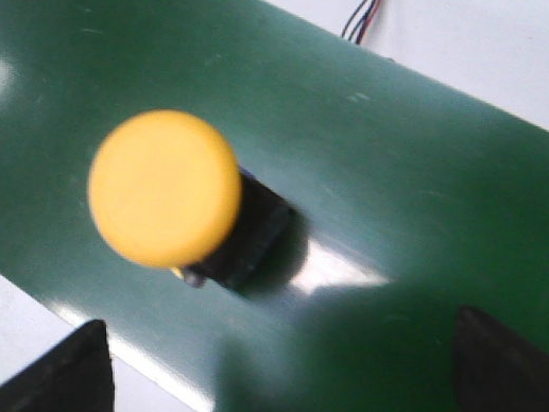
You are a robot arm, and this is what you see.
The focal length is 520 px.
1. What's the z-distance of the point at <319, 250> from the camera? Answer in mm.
192mm.
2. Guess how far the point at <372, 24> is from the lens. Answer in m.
0.276m.
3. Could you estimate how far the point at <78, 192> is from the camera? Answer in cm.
21.1cm.
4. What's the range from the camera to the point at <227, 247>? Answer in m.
0.156m.
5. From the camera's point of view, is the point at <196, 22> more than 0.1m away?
Yes.
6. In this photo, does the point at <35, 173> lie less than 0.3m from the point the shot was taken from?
Yes.
